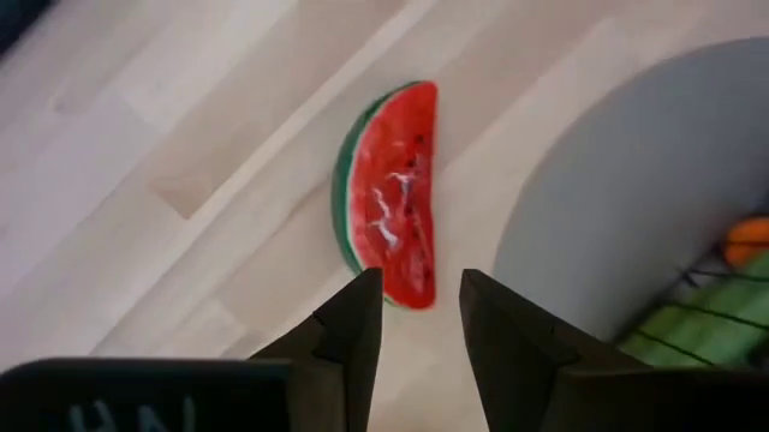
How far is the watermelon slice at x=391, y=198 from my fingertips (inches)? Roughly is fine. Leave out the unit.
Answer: 5
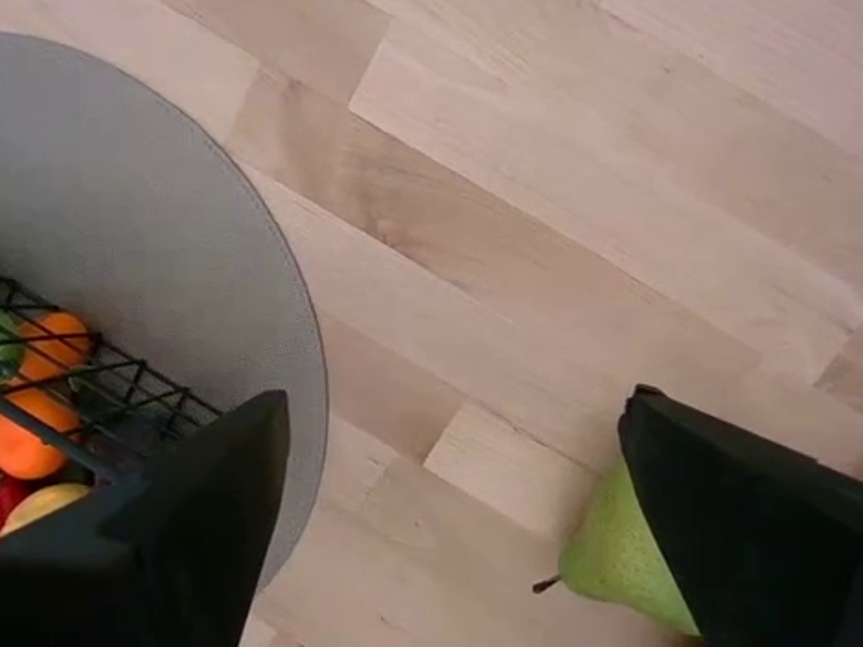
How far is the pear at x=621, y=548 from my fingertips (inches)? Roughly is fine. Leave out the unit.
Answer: 7
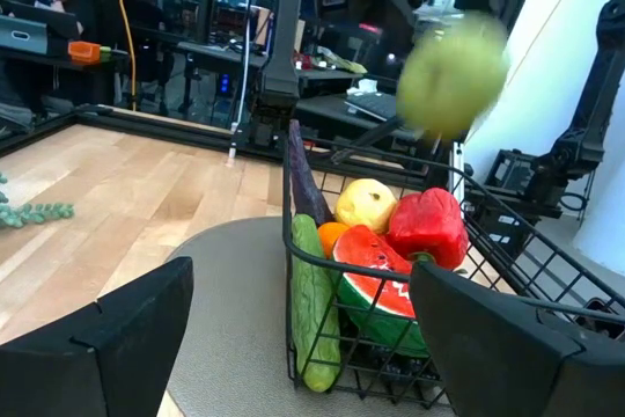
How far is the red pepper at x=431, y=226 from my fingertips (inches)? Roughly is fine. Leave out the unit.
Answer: 12
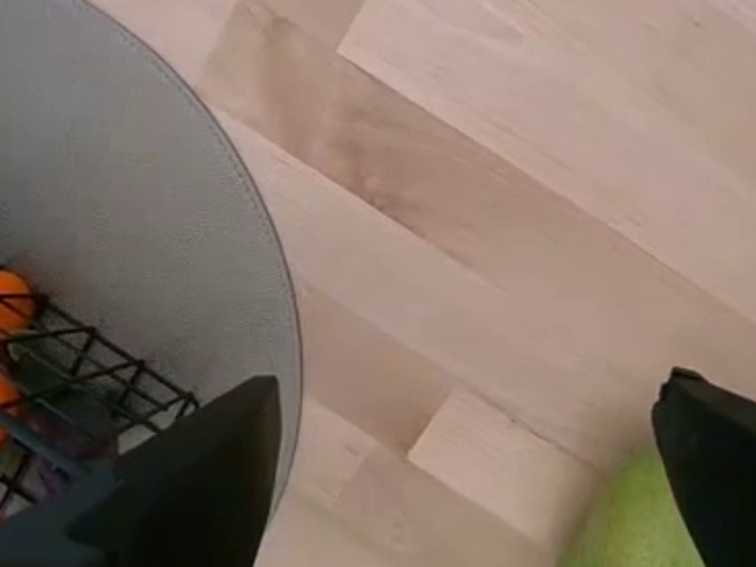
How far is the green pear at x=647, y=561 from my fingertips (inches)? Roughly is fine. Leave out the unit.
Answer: 7
